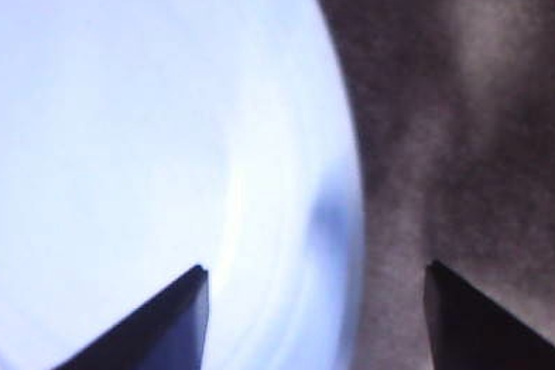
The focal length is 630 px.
The sideways and vertical offset from the gripper's axis to the plate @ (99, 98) is 5.5 cm left and 2.1 cm up.
Along the tool axis, the plate sits beyond the tool tip by 5.0 cm.
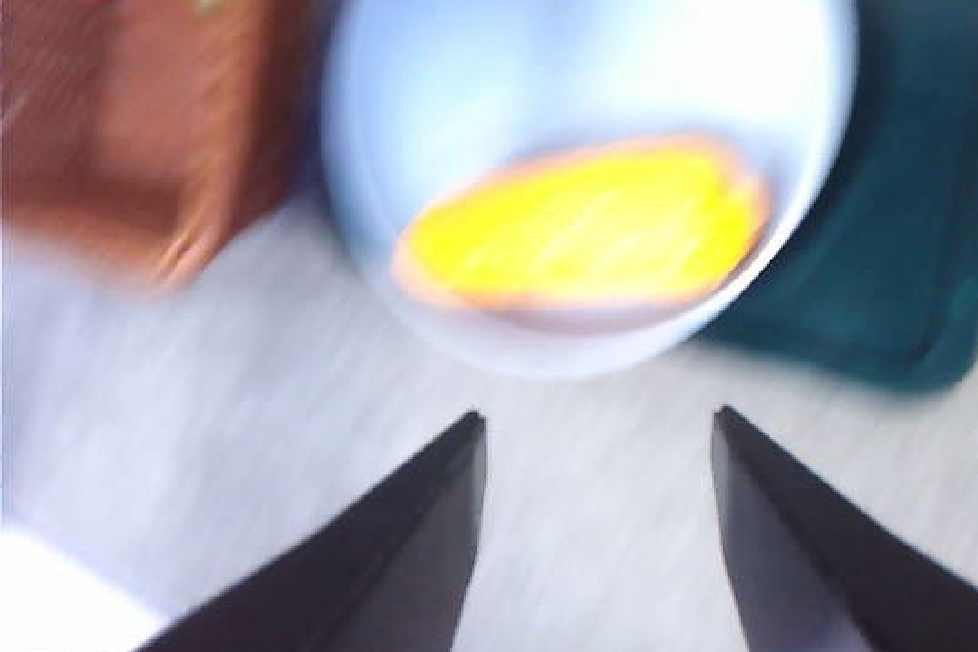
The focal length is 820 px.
Along the tool axis, the brown wicker basket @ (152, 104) sits beyond the tool tip by 31.3 cm.
